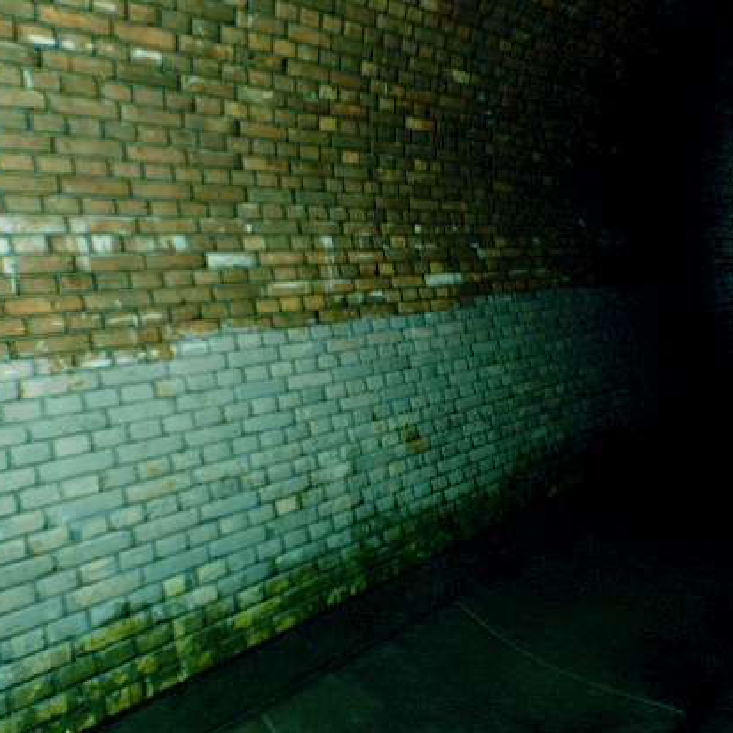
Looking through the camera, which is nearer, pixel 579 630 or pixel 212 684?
pixel 212 684

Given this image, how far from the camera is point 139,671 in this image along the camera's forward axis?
2.56m

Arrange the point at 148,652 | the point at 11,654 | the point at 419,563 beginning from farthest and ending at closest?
the point at 419,563 > the point at 148,652 > the point at 11,654

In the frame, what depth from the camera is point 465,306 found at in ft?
13.9

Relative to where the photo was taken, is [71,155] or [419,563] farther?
[419,563]

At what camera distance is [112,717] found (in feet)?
7.99

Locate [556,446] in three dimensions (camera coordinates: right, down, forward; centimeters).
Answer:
(155, 65, 450)

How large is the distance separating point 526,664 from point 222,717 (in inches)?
58.7

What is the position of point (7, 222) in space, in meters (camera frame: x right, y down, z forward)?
(-1.57, -0.63, 2.63)

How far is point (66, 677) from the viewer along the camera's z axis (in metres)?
2.41

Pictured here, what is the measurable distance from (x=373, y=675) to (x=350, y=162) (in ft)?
9.93

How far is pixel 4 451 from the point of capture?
247 centimetres

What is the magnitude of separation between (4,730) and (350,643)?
4.93 ft

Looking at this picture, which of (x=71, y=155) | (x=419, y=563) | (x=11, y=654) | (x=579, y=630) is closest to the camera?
(x=11, y=654)

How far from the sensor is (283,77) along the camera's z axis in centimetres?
338

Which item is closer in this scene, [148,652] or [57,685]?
[57,685]

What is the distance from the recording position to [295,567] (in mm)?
3058

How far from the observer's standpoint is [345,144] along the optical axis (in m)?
3.71

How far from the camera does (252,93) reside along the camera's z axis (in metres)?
3.30

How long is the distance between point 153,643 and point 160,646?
0.04m

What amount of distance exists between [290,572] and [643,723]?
5.80 feet

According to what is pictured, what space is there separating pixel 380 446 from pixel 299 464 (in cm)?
58

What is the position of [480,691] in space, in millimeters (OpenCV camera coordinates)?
(559, 1574, 2710)
